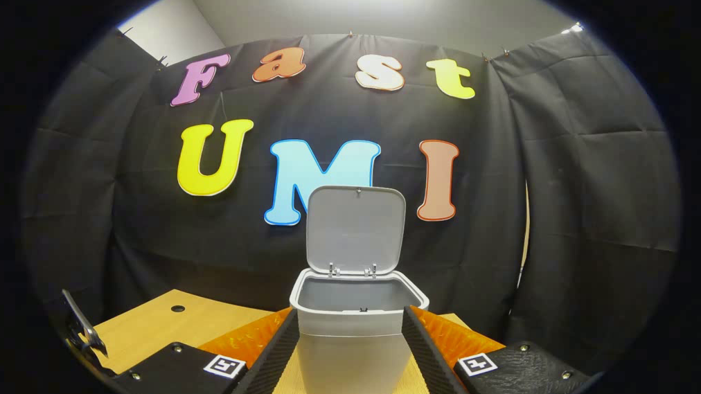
**Question:** What's the depth to the point at (386, 129), in inches? No need to be exact. Format: JSON
**Answer:** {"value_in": 27}

**Question:** Based on this photo, what's the distance between the point at (419, 104) and the point at (386, 129), in inches? No need to be exact. Format: JSON
**Answer:** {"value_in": 7}

**Question:** How far away does the point at (172, 257) sit from the point where this was shot, in inches? No need to be exact. Format: JSON
**Answer:** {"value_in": 24}

**Question:** Find the distance between the point at (348, 145) and the camera. (in inches) No need to be exact. Format: JSON
**Answer:** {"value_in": 26}

**Question:** What is the distance between the camera and the point at (214, 82), in inches? No need to be exact. Format: JSON
**Answer:** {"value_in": 27}

**Question:** Compute the depth of the point at (474, 248) in camera coordinates. (in inches) No need to be exact. Format: JSON
**Answer:** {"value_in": 28}

**Question:** Camera-to-point at (516, 318) range, in inches? No need to be exact. Format: JSON
**Answer:** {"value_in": 21}

